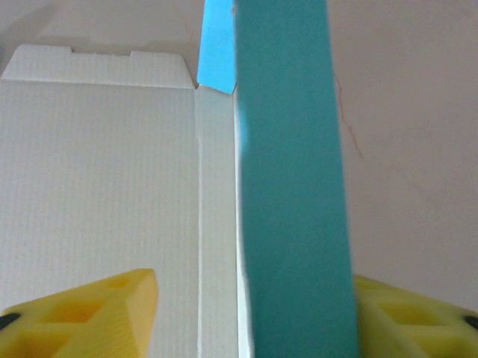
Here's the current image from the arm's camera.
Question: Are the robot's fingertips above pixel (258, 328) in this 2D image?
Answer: yes

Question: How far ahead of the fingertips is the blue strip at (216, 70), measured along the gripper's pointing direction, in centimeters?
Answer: 13 centimeters

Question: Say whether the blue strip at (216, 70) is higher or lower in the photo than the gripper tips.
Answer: higher

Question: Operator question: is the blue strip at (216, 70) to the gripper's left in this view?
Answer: yes

